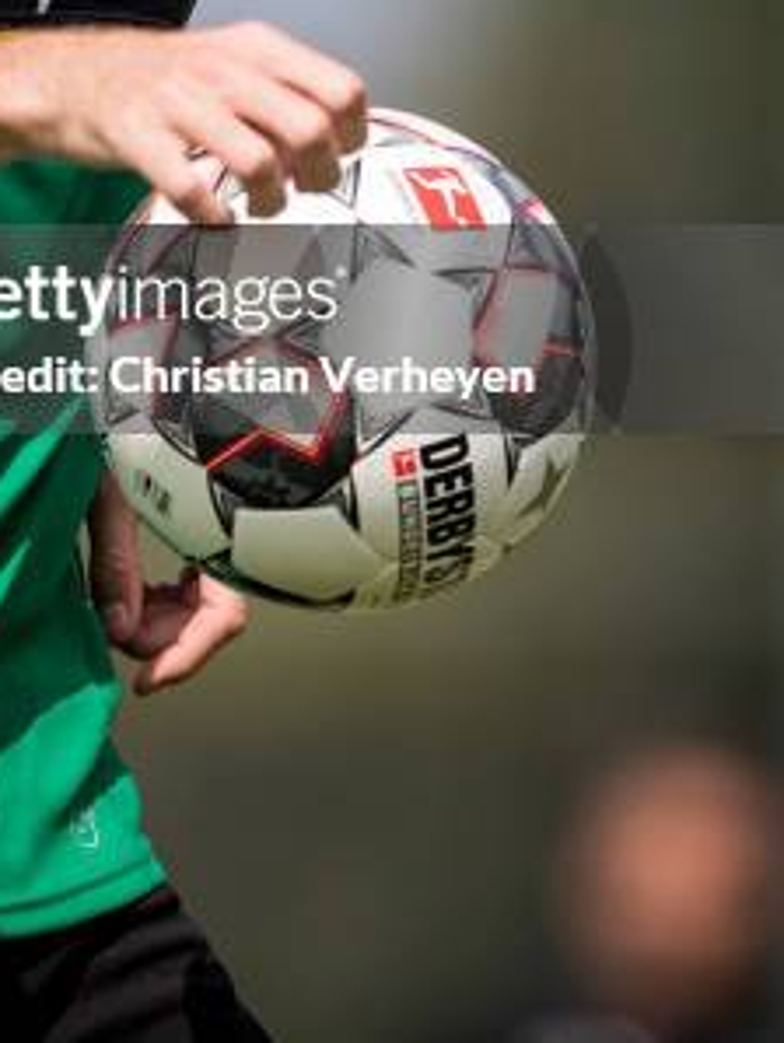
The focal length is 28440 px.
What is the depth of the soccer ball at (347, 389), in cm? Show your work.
Opposite edges: (93, 352), (597, 352)
True size ~ 16.2 cm
Size in the image = 597 - 93 = 504 px
Depth = focal length * true size / size in the image = 28440 * 16.2 / 504 = 914.1 cm
